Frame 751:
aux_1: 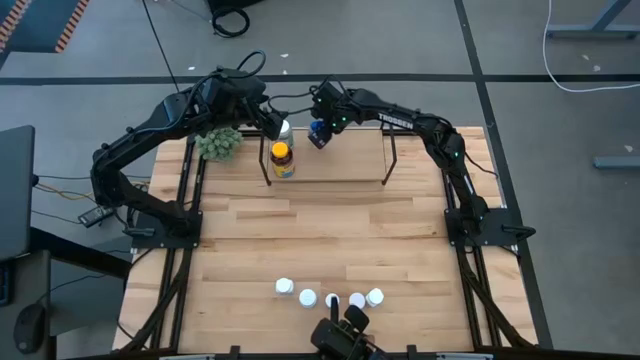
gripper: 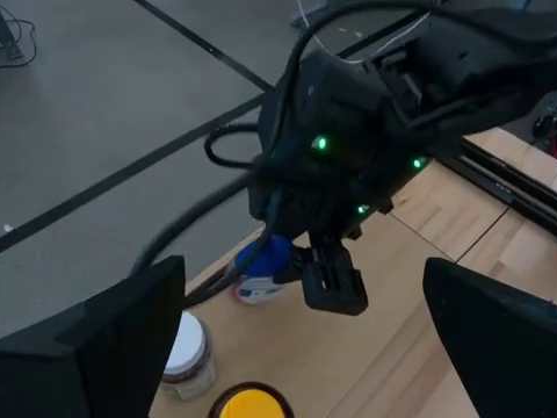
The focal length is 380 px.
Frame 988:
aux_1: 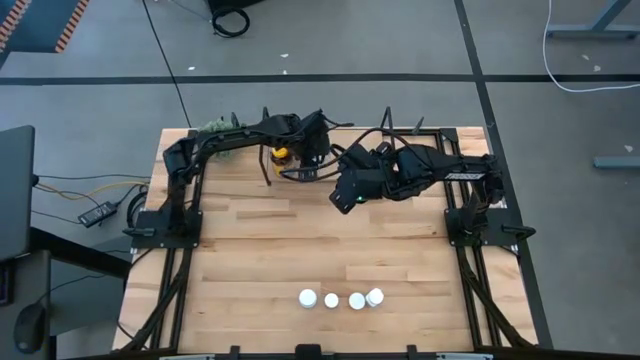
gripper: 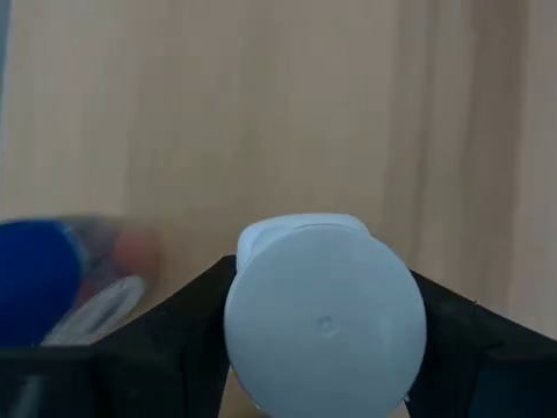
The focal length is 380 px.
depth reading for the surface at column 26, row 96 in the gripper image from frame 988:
189 mm
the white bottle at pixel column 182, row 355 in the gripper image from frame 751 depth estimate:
304 mm
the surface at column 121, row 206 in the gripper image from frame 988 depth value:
180 mm
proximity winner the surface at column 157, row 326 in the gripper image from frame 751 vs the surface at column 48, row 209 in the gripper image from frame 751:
The surface at column 157, row 326 in the gripper image from frame 751
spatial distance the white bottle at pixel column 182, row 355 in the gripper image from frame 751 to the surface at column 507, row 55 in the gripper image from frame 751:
309 mm
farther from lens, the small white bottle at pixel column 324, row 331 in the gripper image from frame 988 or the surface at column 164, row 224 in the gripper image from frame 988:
The surface at column 164, row 224 in the gripper image from frame 988
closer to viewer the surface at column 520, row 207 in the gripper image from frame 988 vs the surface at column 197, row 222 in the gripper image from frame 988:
The surface at column 197, row 222 in the gripper image from frame 988
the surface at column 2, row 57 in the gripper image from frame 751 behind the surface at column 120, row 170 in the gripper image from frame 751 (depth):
428 mm
